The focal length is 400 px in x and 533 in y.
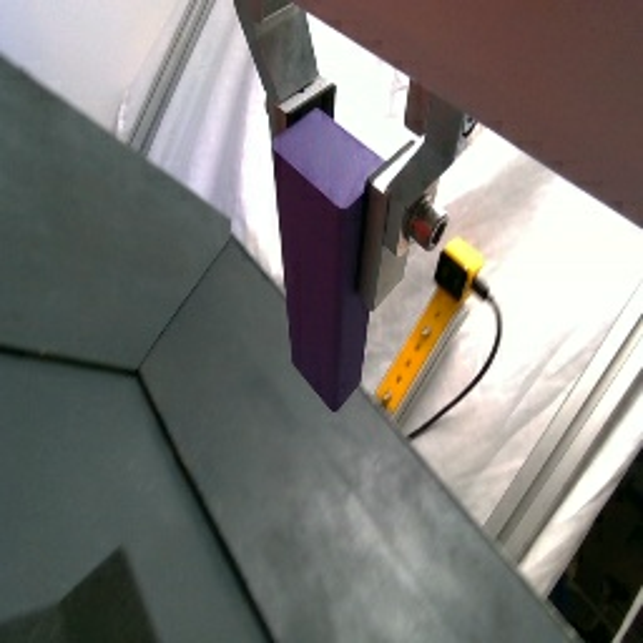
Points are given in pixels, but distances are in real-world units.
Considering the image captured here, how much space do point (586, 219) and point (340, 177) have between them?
1.594 feet

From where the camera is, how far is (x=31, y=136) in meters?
0.384

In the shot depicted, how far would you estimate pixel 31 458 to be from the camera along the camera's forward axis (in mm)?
302

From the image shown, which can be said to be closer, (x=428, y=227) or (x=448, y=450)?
(x=428, y=227)

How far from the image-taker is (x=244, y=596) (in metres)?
0.350

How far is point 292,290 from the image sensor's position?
15.5cm

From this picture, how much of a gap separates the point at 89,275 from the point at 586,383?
53.8 centimetres

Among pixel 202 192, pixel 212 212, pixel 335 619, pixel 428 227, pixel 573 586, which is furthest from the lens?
pixel 573 586

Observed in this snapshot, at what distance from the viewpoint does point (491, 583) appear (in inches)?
14.11

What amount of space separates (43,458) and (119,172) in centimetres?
26.5

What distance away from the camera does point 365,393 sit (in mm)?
472

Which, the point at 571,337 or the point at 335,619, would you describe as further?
the point at 571,337

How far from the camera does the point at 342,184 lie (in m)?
0.112

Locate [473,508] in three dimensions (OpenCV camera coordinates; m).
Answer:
(0.196, 0.170, 0.480)

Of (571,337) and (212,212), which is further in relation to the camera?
(212,212)

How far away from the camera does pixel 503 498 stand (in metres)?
0.431

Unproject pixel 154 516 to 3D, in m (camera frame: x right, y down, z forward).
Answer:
(-0.140, 0.127, 0.344)

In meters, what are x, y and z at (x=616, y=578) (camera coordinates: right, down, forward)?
(1.569, 0.991, 2.023)

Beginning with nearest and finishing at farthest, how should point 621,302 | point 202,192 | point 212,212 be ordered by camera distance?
point 621,302 → point 212,212 → point 202,192

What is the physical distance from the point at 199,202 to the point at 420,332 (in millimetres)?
339

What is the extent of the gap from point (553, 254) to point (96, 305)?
53.7 cm

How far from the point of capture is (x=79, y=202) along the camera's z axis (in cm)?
41.9

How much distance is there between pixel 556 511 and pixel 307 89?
42.6 centimetres
